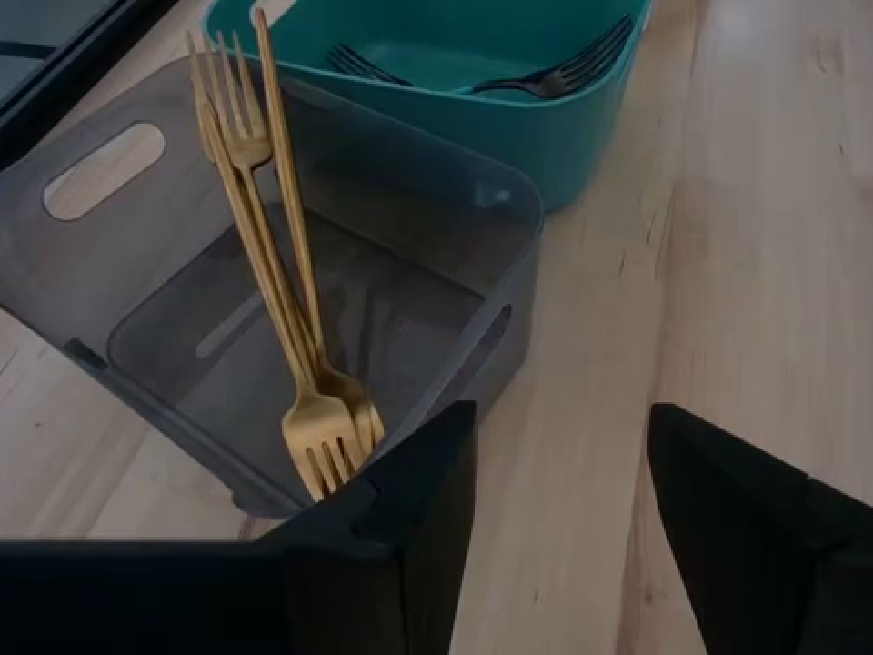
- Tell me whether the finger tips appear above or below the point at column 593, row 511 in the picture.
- Above.
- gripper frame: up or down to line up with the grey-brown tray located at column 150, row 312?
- Down.
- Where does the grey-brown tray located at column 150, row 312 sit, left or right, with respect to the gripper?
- Left.
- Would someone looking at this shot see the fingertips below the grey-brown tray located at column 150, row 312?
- Yes.
